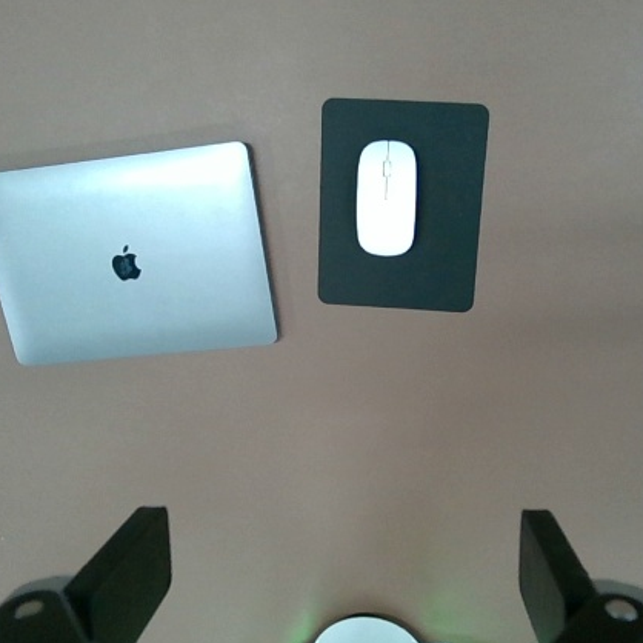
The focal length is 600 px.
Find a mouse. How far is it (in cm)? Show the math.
Location: (388, 165)
Edge pixels: (386, 140), (386, 256)
Apparent size = 256 - 140 = 116 px
Actual size ≈ 11.3 cm
Distance from the camera = focal length * actual size / apparent size = 600 * 11.3 / 116 = 58.4 cm
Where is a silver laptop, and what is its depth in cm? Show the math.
Location: (125, 254)
Edge pixels: (110, 159), (135, 355)
Apparent size = sqrt((135 - 110)^2 + (355 - 159)^2) = 198 px
Actual size ≈ 21.0 cm
Distance from the camera = focal length * actual size / apparent size = 600 * 21.0 / 198 = 63.6 cm
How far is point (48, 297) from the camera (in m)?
0.65
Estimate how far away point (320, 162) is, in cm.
60.1
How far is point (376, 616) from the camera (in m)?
0.73
